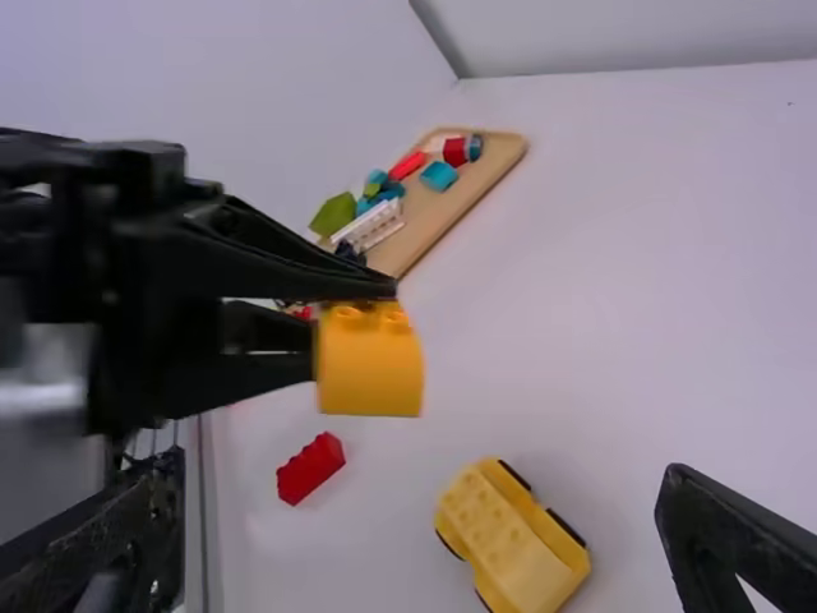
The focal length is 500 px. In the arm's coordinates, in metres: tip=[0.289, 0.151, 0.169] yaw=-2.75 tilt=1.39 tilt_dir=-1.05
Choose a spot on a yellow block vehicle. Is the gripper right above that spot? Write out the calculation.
Yellow block vehicle: at (529, 558)
Where the gripper would land: below the image
Offset right in the image ≈ -0.050 m
Offset up in the image ≈ 0.066 m
Image right, in the arm's axes = (cos(yaw), sin(yaw)) = (cos(-2.75), sin(-2.75)) = (-0.924, -0.382)
Image up, in the arm's axes = (-sin(yaw), cos(yaw)) = (0.382, -0.924)
Move = offset right × image right + offset up × image up = -0.050 × (-0.924, -0.382) + 0.066 × (0.382, -0.924) = (0.071, -0.042) m
New position = tip + move = (0.289, 0.151) + (0.071, -0.042) = (0.360, 0.109) m
Length of the move = √(0.071² + (-0.042)²) = 0.082 m
Lined up (within 0.02 m)? 0.082 ≥ 0.02, so no
